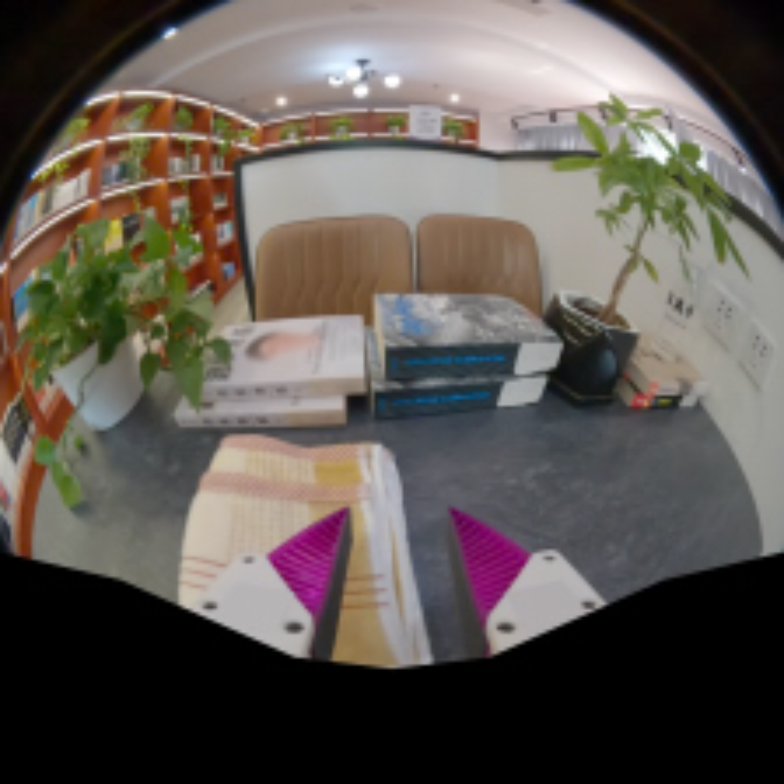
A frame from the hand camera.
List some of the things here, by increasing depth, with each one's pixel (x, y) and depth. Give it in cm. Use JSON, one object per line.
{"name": "black plant pot", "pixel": [593, 355], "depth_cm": 30.6}
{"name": "thick dark book", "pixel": [418, 334], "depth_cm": 30.8}
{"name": "small book", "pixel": [306, 411], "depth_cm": 31.1}
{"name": "thick dark book", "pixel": [393, 400], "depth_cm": 32.0}
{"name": "white book", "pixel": [281, 358], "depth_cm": 33.6}
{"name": "brown leather chair", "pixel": [323, 264], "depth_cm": 71.6}
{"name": "brown leather chair", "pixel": [456, 253], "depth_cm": 82.5}

